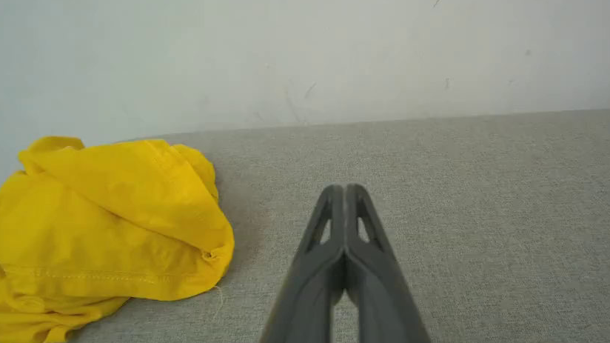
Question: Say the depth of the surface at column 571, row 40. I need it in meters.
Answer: approximately 0.506 meters

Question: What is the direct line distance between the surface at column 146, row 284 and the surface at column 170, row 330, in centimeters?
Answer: approximately 3.5 centimeters

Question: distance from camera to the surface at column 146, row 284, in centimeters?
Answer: approximately 26.7 centimeters

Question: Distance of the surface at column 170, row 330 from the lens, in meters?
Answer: approximately 0.263 meters

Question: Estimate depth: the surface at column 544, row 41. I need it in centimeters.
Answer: approximately 51.4 centimeters

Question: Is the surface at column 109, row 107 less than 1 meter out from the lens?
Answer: yep

